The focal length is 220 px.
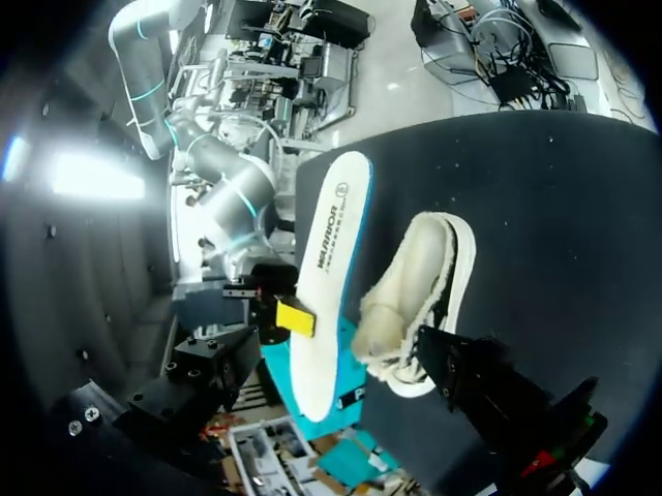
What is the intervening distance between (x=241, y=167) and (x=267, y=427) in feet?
8.202

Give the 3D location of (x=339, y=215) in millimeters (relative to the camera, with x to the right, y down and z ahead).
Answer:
(2, -29, 163)

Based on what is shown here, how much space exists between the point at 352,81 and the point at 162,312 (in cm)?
525.7

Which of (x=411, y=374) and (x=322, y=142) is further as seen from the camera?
(x=322, y=142)

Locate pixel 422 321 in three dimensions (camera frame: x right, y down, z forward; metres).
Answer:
(0.078, 0.061, 0.182)

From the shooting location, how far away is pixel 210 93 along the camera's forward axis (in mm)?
1079

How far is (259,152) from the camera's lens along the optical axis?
128.0 cm

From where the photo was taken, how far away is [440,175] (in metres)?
0.244

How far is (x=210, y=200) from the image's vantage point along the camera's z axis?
32.7 centimetres

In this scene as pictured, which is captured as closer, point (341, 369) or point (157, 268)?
point (341, 369)

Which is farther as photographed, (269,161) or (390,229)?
(269,161)

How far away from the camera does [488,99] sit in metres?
0.578

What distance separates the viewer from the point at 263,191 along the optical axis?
365 mm

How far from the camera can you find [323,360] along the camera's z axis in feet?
0.525

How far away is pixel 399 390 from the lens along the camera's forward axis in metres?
0.258

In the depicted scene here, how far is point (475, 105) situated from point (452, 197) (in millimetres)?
859

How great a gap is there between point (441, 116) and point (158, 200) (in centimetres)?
486.1

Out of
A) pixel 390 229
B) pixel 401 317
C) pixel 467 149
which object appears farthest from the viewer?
pixel 390 229

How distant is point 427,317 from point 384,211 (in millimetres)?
206

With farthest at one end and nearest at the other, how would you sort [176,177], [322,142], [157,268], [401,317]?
[157,268] > [322,142] > [176,177] > [401,317]

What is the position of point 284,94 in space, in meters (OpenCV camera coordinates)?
(-0.552, -1.691, 1.808)

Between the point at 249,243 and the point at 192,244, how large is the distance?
4.652 metres

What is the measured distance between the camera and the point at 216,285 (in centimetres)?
162.6
